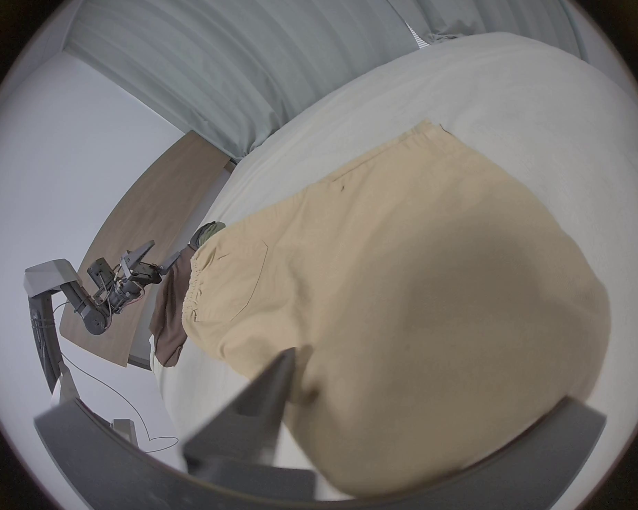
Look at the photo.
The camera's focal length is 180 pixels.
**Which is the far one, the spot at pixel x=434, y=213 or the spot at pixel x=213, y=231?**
the spot at pixel x=213, y=231

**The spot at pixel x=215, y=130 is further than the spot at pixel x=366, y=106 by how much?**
roughly 0.691 m

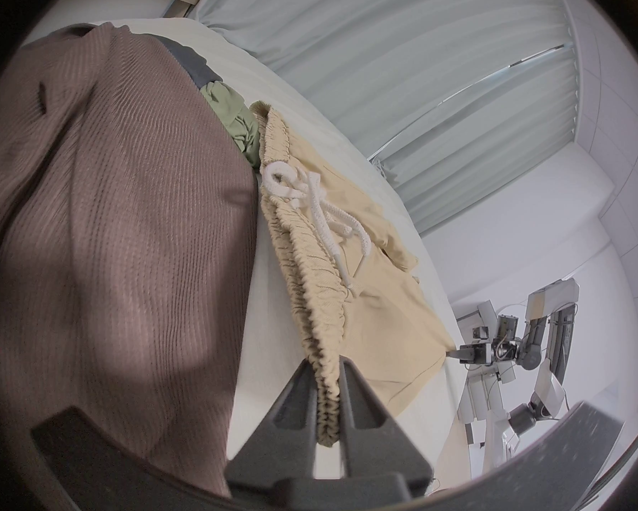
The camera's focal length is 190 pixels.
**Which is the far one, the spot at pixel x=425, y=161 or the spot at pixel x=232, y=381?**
the spot at pixel x=425, y=161

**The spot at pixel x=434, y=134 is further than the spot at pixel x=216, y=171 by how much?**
roughly 0.955 m

